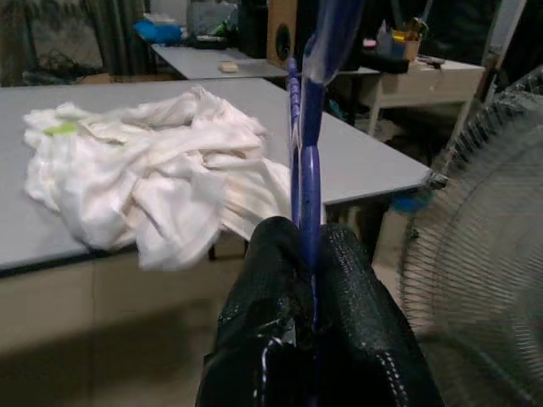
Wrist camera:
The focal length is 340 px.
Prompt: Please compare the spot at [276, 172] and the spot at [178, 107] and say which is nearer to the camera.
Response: spot at [276, 172]

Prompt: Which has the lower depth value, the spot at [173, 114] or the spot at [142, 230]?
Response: spot at [142, 230]

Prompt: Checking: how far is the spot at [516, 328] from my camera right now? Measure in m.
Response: 0.281

